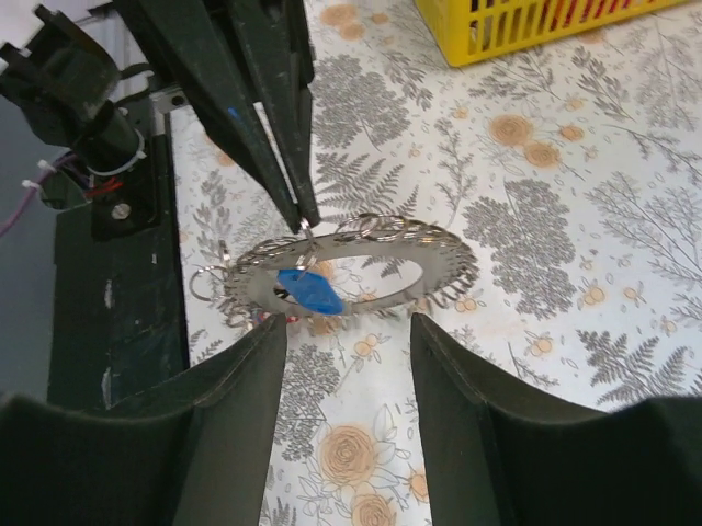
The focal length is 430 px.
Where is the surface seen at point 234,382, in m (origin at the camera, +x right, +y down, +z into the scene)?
(-0.023, 0.023, 0.086)

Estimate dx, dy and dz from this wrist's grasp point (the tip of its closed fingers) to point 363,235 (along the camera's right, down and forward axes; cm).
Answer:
(0.7, -3.3, 3.8)

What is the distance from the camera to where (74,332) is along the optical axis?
1.259 feet

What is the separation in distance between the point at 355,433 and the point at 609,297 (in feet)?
0.712

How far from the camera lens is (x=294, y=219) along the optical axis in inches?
6.70

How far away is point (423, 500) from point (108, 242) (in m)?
0.370

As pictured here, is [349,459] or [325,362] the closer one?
[349,459]

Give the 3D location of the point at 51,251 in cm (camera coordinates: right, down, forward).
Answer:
(-30.5, -1.7, 43.3)

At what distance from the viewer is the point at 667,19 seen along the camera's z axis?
450mm

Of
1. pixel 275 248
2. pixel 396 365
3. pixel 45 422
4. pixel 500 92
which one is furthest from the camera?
pixel 500 92

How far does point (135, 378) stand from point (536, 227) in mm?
359

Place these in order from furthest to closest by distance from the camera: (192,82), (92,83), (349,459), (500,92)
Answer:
(500,92)
(92,83)
(349,459)
(192,82)

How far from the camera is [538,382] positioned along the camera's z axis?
1.004 ft

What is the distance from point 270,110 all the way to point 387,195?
0.251 m

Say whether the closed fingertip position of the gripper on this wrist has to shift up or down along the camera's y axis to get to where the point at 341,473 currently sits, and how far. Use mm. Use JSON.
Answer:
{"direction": "down", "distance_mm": 124}

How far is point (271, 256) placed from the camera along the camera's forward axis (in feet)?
0.602

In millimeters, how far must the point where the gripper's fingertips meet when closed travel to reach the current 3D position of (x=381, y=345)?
193

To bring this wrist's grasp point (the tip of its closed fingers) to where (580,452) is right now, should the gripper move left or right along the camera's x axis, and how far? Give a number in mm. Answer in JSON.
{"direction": "right", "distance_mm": 25}

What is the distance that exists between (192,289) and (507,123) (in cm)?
33.7

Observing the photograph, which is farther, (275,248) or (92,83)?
(92,83)

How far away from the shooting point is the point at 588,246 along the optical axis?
348 millimetres

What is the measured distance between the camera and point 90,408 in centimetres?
34.8

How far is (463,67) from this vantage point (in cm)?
46.2

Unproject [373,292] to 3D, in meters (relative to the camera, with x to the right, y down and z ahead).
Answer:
(0.018, 0.020, 0.357)

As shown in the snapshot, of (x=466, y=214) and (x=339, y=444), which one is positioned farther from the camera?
(x=466, y=214)

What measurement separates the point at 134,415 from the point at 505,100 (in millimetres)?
456

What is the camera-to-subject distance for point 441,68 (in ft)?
1.530
